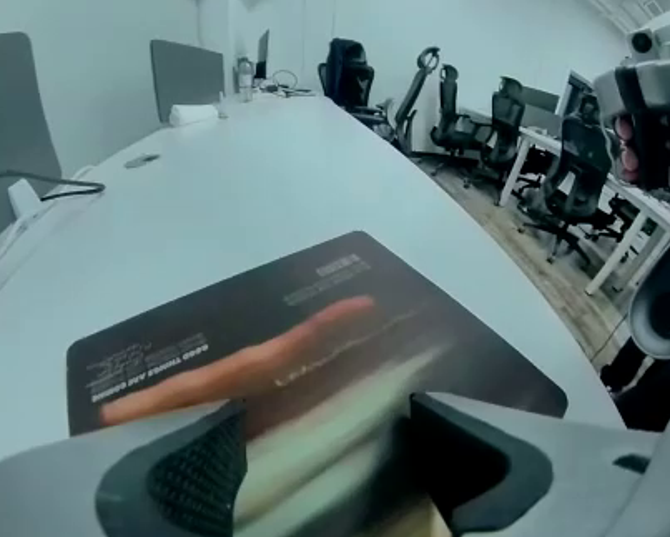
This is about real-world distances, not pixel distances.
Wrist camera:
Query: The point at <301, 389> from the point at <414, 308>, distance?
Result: 9.0 centimetres.
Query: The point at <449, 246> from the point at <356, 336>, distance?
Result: 14.2 centimetres.
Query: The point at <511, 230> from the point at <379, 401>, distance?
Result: 236.6 centimetres.
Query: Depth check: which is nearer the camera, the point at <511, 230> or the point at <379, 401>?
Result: The point at <379, 401>.
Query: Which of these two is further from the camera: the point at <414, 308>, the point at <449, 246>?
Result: The point at <449, 246>.
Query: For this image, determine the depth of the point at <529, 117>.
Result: 210.2 centimetres.
